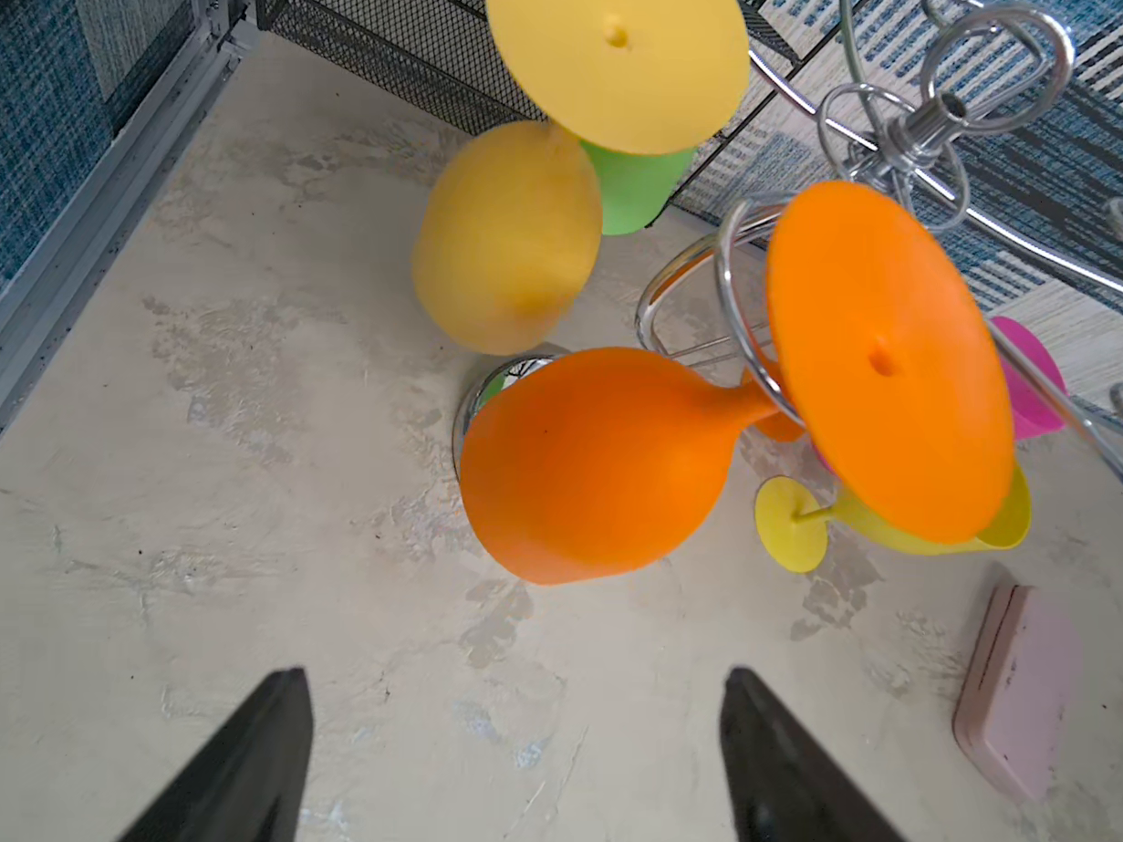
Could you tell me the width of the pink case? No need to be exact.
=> around 3 inches
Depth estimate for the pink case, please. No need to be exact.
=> around 20 inches
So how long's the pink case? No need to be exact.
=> around 7 inches
